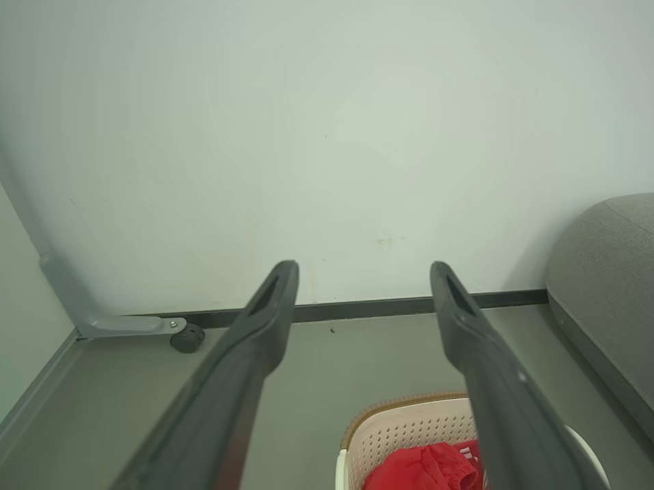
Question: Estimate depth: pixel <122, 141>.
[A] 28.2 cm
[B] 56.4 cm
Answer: B

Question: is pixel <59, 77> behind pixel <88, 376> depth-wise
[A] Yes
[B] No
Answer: B

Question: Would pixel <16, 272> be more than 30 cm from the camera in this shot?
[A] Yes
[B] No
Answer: A

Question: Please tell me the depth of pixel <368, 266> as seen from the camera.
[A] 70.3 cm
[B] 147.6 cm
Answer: A

